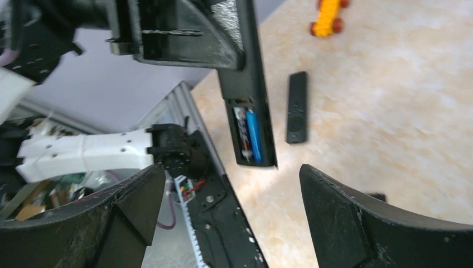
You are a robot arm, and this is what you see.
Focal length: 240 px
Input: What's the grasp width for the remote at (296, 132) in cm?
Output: ~3.6 centimeters
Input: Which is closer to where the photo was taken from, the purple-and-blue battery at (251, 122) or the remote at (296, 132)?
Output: the purple-and-blue battery
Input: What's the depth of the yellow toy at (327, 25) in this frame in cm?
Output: ~47.0 centimeters
